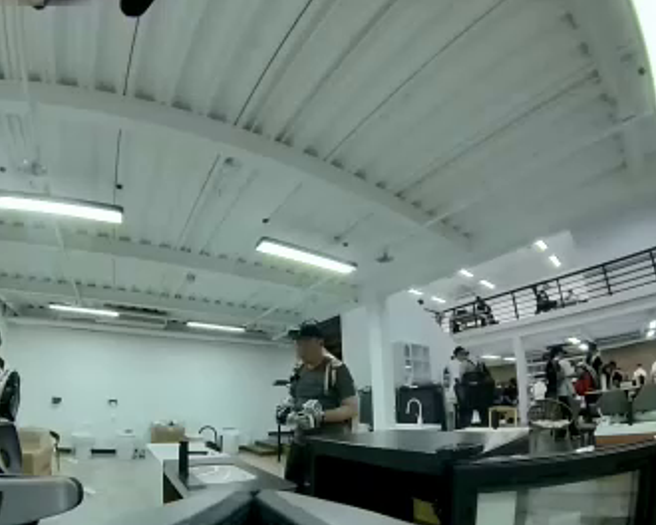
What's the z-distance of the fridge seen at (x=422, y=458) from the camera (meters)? 0.403 m
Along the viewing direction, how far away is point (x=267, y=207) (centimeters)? 295.3 cm
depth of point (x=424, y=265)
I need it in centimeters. 410.0 cm
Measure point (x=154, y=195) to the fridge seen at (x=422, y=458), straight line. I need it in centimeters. 292.0 cm
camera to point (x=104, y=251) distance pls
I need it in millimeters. 2906 mm
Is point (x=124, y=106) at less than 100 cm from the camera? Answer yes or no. no
